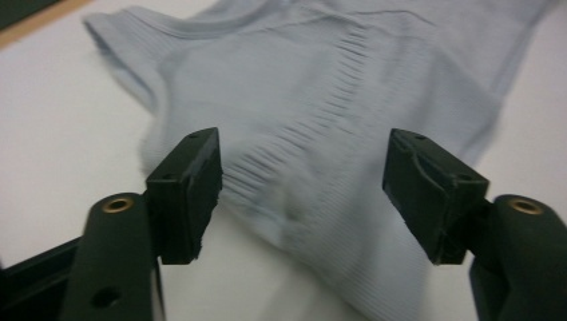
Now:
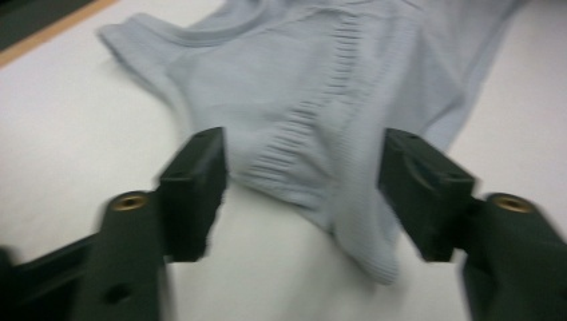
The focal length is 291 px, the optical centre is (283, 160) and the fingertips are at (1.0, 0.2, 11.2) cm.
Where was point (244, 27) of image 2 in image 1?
[242, 20]
